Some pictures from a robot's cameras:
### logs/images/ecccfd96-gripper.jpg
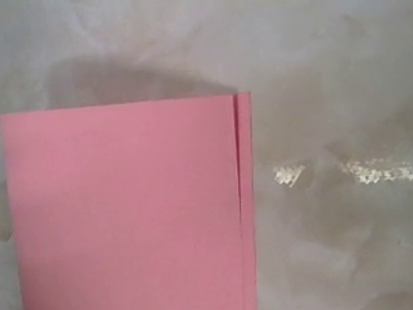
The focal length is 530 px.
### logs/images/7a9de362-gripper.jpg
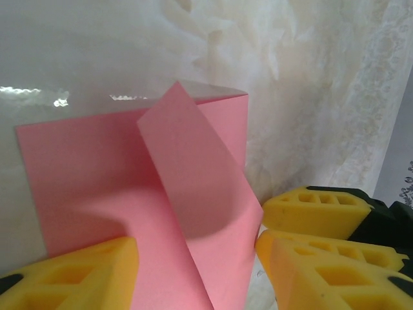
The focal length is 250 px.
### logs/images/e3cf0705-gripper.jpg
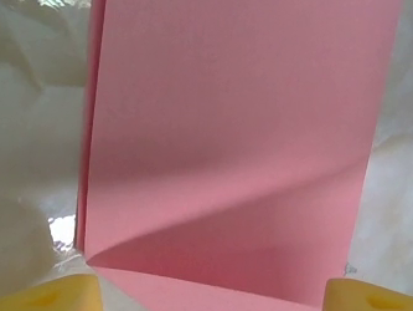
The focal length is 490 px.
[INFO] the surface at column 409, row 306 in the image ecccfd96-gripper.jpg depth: 10.4 cm
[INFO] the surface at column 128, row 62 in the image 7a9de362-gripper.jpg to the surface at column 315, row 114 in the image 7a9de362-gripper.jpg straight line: 15.7 cm
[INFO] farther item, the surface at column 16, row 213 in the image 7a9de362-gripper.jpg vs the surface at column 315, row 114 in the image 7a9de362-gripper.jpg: the surface at column 315, row 114 in the image 7a9de362-gripper.jpg
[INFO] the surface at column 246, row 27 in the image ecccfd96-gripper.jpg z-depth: 12.9 cm
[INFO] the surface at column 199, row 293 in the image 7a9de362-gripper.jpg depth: 13.8 cm
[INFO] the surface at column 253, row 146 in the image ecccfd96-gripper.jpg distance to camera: 13.0 cm
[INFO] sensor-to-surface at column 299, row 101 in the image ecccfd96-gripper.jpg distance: 12.0 cm
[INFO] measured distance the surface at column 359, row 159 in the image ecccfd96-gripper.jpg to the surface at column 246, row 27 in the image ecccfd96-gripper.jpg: 4.2 cm
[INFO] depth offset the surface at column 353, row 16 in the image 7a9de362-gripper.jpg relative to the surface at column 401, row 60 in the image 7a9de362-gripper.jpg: -17.5 cm
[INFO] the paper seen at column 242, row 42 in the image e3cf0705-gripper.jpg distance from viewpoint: 11.3 cm
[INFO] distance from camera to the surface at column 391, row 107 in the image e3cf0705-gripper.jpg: 16.1 cm
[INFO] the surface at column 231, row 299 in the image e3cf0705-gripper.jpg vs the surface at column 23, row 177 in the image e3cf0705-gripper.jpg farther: the surface at column 231, row 299 in the image e3cf0705-gripper.jpg
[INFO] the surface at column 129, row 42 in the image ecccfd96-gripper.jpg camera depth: 16.1 cm
